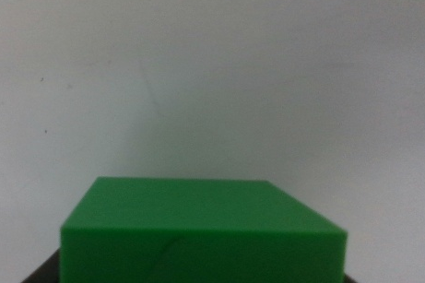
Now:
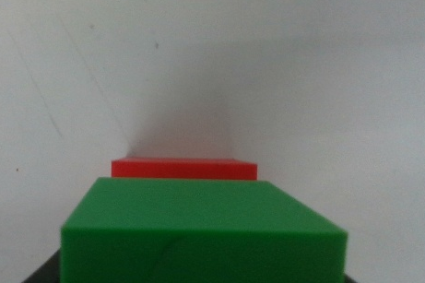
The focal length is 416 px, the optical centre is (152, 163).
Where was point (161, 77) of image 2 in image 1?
out of view
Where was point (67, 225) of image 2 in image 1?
on the gripper
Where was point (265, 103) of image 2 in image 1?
out of view
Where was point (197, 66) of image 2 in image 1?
out of view
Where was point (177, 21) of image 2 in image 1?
out of view
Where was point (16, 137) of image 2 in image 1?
out of view
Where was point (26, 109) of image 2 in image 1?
out of view
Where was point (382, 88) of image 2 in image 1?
out of view
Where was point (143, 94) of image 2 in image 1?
out of view
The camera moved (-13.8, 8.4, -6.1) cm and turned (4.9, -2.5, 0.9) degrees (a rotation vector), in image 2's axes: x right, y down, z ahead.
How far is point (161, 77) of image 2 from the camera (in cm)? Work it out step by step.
Same point in image 1: out of view, so can't triangulate
Depth ≈ 18.5 cm
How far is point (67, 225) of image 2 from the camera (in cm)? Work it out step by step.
Same point in image 1: it moves with the camera, so can't triangulate
Depth ≈ 7.5 cm
